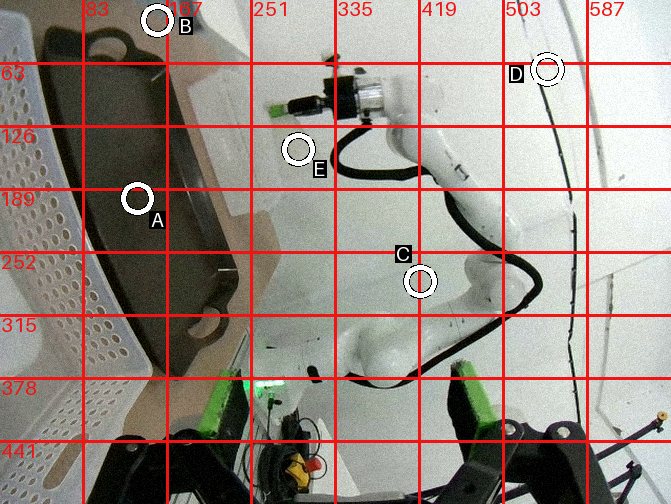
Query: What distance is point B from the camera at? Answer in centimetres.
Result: Close to 54.0 cm.
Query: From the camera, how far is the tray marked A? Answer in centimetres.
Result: Approximately 44.2 cm.
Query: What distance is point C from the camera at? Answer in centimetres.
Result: Close to 135.1 cm.
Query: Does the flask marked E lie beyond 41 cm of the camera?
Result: yes
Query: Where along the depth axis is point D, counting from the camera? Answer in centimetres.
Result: Approximately 109.0 cm.
